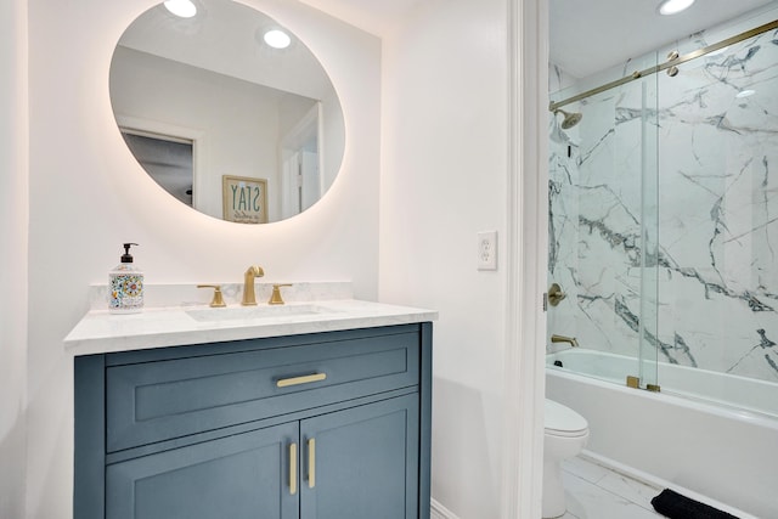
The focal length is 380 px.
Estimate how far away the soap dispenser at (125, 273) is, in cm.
114.2
